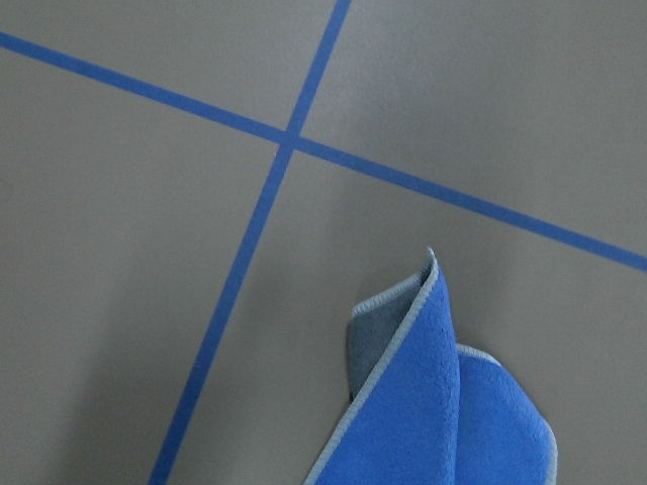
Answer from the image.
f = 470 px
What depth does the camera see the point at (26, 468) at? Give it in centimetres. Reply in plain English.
From the lens, the point at (26, 468) is about 27.2 centimeters away.
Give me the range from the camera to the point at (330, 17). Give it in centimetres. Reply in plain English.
The camera sees the point at (330, 17) at a depth of 33.3 centimeters.
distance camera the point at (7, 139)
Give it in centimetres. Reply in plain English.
Seen from the camera, the point at (7, 139) lies at a depth of 30.3 centimeters.
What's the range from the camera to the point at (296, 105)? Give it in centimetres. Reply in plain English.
The distance from the camera to the point at (296, 105) is 32.1 centimeters.
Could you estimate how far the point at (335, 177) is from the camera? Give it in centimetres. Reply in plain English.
Looking through the camera, the point at (335, 177) is about 31.4 centimeters away.
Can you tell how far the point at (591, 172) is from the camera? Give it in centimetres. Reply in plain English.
The camera is separated from the point at (591, 172) by 32.9 centimeters.
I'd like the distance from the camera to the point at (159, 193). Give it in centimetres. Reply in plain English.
The camera sees the point at (159, 193) at a depth of 30.4 centimeters.
